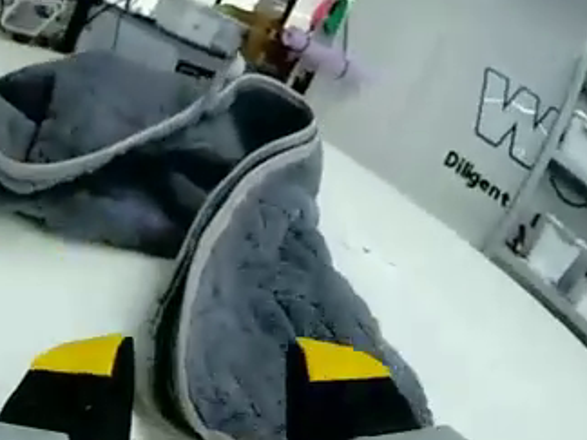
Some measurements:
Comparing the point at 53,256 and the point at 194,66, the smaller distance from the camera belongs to the point at 53,256.
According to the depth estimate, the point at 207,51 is 2053 millimetres from the camera.
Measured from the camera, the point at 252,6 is 3741 millimetres away.
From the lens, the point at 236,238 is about 186 millimetres away.
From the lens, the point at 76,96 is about 159 millimetres away.
